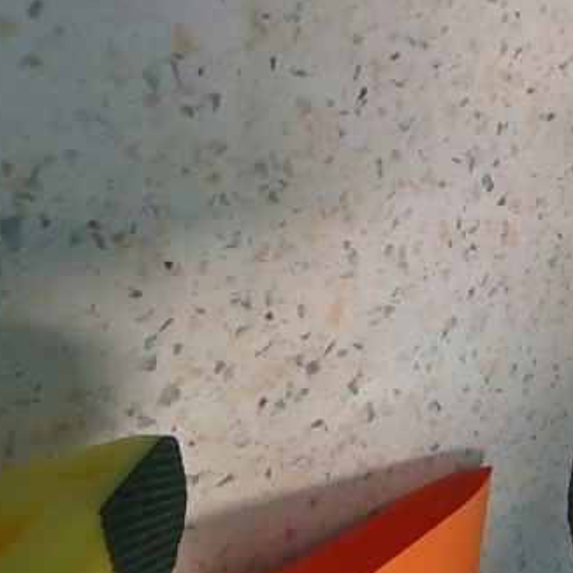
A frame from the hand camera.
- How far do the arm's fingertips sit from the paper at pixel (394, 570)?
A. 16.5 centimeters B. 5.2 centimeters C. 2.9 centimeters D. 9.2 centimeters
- B.
